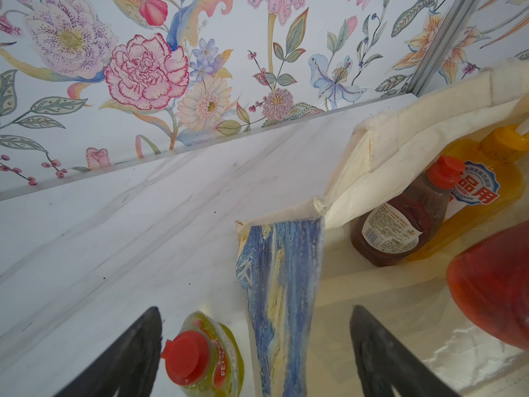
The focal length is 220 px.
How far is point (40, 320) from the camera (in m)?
0.332
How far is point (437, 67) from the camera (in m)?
0.641
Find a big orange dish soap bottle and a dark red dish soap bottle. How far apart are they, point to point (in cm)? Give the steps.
Big orange dish soap bottle: at (491, 187), depth: about 24.0 cm
Dark red dish soap bottle: at (396, 229), depth: about 30.3 cm
Offset in the image plane: about 8.1 cm
Depth offset = 30.3 - 24.0 = 6.3 cm
Distance = sqrt(offset in the image plane^2 + depth offset^2) = sqrt(8.1^2 + 6.3^2) = 10.3 cm
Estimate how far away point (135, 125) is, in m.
0.479
